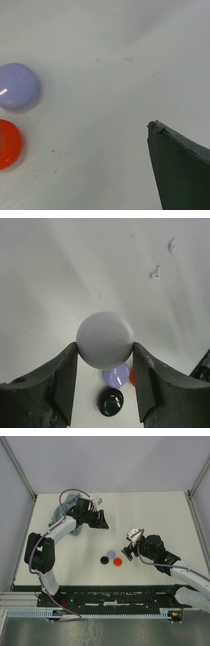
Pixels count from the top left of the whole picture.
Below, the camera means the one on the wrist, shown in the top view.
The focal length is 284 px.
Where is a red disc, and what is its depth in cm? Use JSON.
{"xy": [8, 144], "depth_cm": 26.7}
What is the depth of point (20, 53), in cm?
31.4
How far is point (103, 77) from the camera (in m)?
0.319
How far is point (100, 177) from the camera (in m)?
0.286
